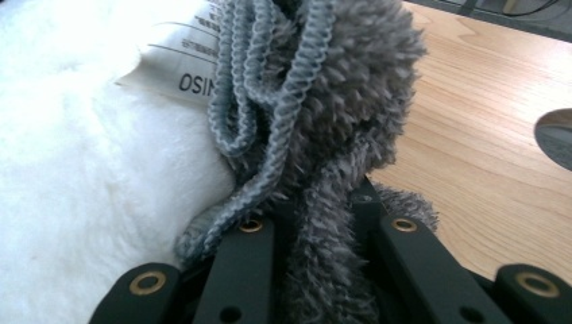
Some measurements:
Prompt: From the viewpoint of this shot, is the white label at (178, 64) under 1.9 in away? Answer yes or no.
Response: No

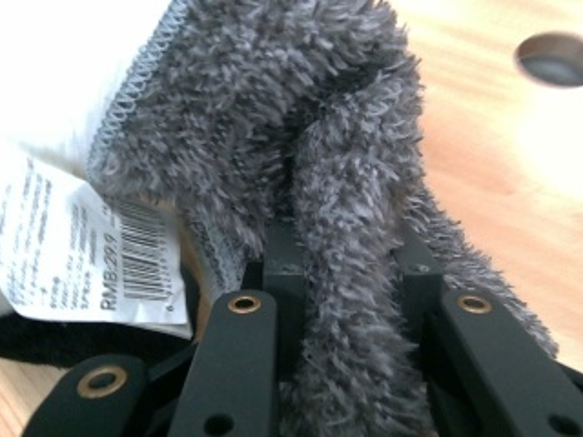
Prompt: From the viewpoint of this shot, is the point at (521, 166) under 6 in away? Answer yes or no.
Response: No

